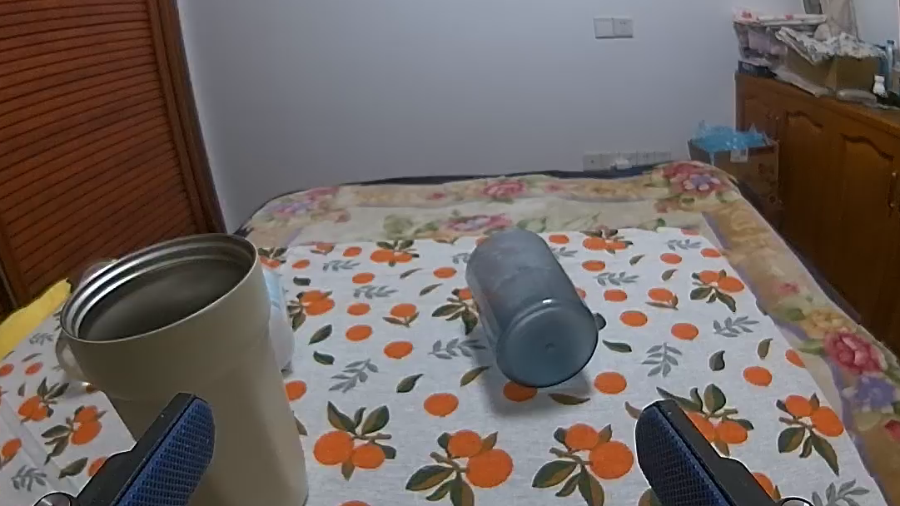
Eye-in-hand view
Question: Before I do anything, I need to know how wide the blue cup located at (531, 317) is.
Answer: 6.2 centimeters

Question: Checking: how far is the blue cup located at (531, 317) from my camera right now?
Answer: 28.1 centimeters

